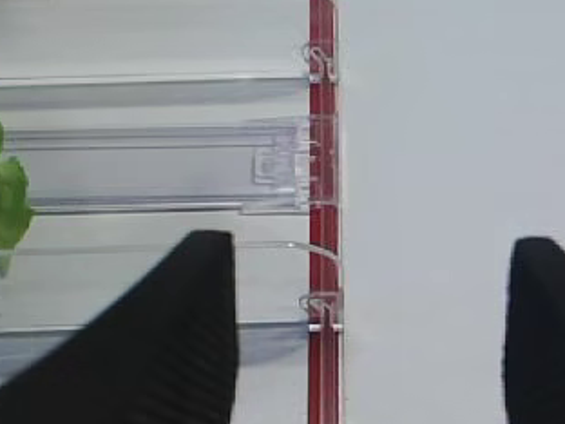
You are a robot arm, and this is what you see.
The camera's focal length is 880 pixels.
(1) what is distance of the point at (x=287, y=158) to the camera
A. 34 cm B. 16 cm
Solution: A
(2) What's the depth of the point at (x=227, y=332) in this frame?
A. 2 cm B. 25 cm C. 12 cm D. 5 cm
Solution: C
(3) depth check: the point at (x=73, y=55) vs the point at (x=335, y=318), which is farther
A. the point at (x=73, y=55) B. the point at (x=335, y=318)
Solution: A
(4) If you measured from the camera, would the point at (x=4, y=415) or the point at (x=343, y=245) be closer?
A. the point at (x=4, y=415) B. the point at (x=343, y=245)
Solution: A
